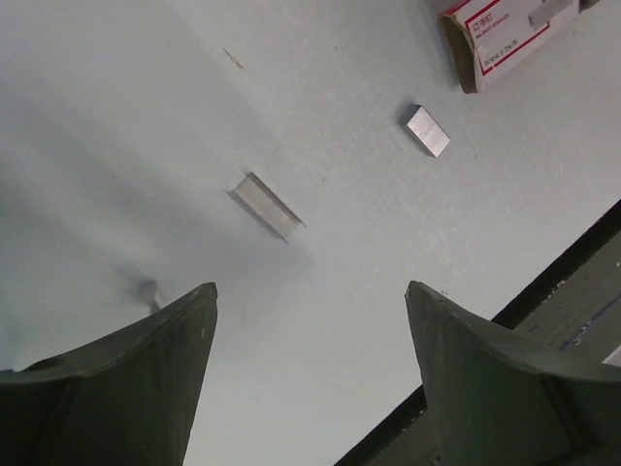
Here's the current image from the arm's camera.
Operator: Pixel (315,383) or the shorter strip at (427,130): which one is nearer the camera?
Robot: the shorter strip at (427,130)
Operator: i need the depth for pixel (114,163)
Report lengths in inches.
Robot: 5.6 in
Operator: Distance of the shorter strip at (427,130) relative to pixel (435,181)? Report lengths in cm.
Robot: 2.9 cm
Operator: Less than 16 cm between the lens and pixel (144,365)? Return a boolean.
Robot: true
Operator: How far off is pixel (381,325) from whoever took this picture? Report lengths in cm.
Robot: 22.4 cm
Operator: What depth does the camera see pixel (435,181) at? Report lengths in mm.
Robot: 199 mm
